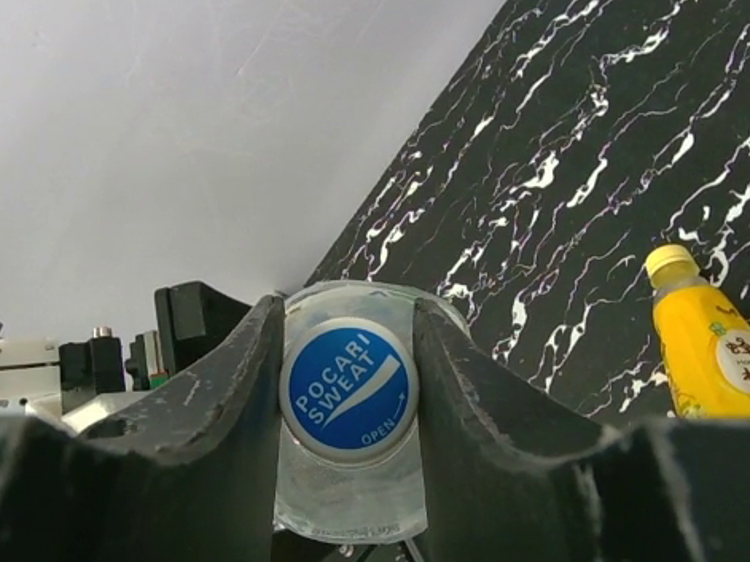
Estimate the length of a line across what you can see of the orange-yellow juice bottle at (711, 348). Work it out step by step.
Physical size ≈ 5.9 cm
Endpoints: (669, 381), (747, 321)
Size in pixels = √((747 - 669)² + (381 - 321)²) = 98 px
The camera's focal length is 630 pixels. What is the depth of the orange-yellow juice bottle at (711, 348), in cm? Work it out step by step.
Depth = focal length × physical size / size in pixels = 630 × 5.9 / 98 = 37.9 cm
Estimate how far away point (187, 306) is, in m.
0.227
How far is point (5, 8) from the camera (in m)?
0.626
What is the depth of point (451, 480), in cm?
9.3
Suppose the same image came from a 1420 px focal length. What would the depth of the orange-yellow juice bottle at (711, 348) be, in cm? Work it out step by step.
Depth = focal length × physical size / size in pixels = 1420 × 5.9 / 98 = 85.5 cm
